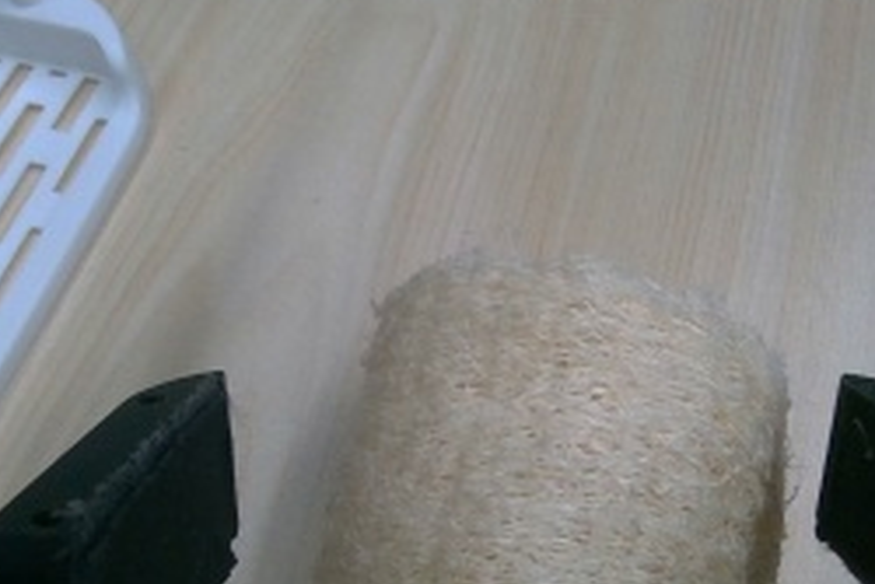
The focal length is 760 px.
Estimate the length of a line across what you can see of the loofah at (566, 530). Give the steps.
Real size ≈ 5.8 cm
Edges: (326, 518), (780, 542)
Apparent size = sqrt((780 - 326)^2 + (542 - 518)^2) = 455 px
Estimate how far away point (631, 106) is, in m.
0.184
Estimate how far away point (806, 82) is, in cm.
18.8
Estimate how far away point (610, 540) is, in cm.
8.4
